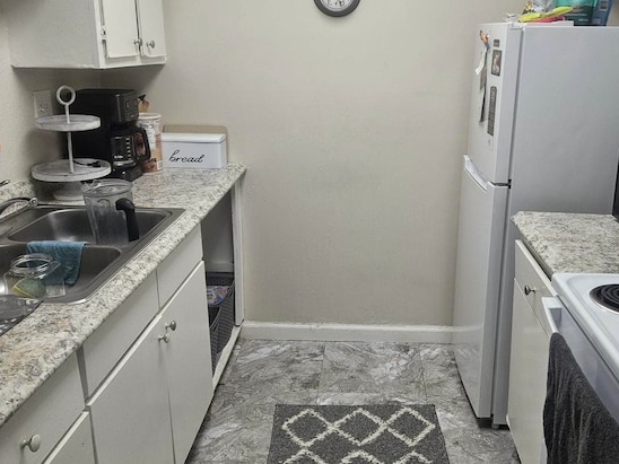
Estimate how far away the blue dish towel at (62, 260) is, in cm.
173.0
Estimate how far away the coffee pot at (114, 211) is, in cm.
197.6
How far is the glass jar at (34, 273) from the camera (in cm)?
156.5
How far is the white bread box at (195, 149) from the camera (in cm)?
279.0
